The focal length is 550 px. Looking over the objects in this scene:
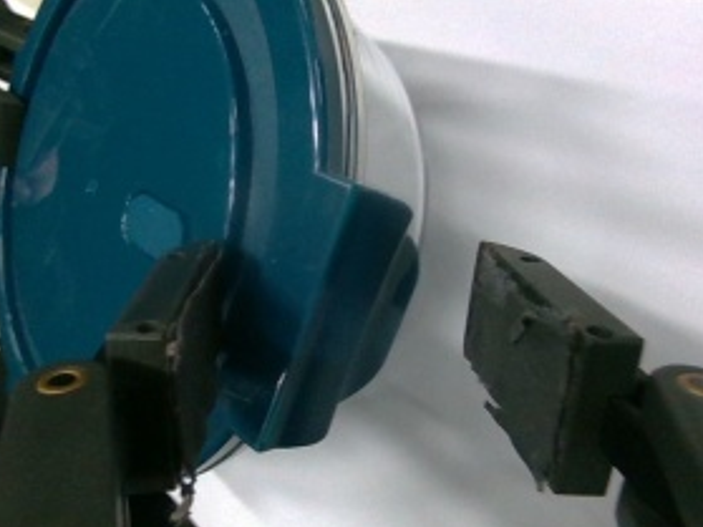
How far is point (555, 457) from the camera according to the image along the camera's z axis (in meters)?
0.079

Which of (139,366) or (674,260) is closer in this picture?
(139,366)

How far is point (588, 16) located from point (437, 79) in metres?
0.053

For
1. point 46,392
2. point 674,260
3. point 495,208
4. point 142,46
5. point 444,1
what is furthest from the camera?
point 444,1

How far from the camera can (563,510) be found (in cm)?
13.9

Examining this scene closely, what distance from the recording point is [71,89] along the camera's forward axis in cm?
15.5

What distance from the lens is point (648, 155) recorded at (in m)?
0.167

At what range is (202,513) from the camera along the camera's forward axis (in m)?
0.175

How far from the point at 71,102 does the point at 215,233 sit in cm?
9.3

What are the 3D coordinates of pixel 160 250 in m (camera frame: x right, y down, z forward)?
(-0.041, -0.003, 0.114)

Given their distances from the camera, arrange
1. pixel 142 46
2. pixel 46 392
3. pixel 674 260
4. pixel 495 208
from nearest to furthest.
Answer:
pixel 46 392 < pixel 142 46 < pixel 674 260 < pixel 495 208

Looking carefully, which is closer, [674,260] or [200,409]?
[200,409]

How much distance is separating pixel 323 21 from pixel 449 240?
0.106 m

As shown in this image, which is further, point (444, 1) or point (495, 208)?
point (444, 1)

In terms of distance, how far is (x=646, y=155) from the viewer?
16.7cm

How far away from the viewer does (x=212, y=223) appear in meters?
0.098

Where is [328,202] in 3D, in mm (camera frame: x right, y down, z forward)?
(-3, -9, 79)

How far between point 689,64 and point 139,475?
0.612 ft

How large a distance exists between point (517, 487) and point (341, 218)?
0.335ft

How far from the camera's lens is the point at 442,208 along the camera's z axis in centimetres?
18.7

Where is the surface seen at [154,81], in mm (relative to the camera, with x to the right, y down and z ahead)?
(-44, -41, 119)

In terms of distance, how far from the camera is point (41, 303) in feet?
0.532

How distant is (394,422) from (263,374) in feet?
0.292
